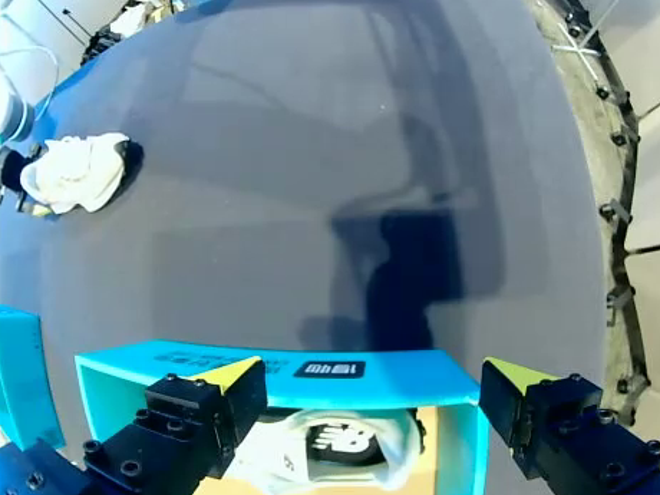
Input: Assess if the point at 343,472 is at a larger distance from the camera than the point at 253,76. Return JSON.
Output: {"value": false}
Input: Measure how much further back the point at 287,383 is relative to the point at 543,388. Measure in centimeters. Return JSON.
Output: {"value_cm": 14.5}
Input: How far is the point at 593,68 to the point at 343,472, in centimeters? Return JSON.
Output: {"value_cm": 213.4}
